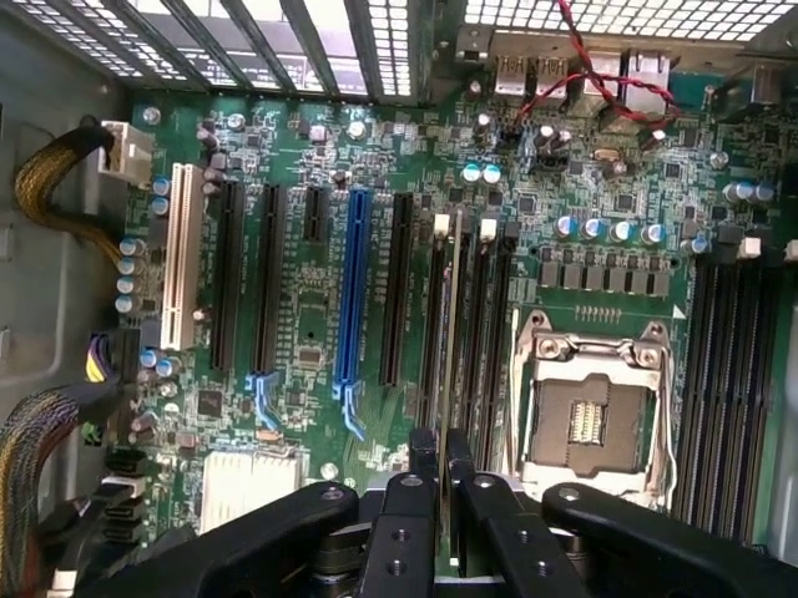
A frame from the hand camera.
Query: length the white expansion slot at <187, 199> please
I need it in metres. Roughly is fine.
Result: 0.08 m.
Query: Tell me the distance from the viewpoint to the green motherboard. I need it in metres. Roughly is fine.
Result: 0.23 m.
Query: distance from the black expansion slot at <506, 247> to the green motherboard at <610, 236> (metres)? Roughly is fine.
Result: 0.05 m.
